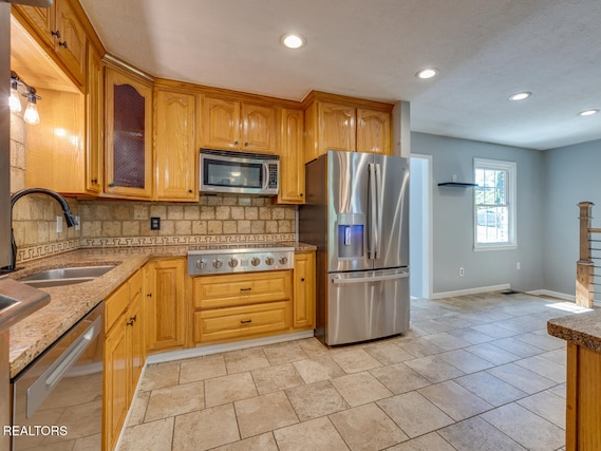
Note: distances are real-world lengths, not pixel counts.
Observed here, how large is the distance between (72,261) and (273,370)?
1570 millimetres

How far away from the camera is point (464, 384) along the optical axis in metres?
2.00

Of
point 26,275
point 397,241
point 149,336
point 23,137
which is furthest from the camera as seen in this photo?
point 397,241

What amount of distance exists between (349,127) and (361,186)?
68 cm

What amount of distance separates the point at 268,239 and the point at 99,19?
2.18 m

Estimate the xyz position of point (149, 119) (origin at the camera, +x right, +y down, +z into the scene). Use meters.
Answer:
(-1.30, -0.92, 2.52)

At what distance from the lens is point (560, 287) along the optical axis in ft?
15.2

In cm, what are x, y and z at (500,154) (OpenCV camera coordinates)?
(332, -117, 460)

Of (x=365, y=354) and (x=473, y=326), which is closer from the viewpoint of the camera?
(x=365, y=354)

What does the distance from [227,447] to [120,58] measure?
8.90 feet

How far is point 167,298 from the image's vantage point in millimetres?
2387

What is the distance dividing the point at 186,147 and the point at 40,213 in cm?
116

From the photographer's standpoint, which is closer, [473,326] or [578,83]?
[578,83]

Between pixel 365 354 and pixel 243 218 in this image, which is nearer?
pixel 365 354

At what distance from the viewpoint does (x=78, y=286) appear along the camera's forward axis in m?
1.24

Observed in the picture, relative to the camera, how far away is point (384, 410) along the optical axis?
1742mm

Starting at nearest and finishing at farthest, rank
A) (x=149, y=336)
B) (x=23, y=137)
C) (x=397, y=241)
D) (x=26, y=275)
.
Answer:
(x=26, y=275), (x=23, y=137), (x=149, y=336), (x=397, y=241)

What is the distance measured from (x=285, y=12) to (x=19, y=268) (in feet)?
6.66

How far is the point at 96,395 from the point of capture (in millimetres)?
1129

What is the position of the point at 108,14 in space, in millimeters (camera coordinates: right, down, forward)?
(-1140, -1259, 1744)

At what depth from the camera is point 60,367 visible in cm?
87

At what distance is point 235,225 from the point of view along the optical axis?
3.09m

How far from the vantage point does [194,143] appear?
267cm
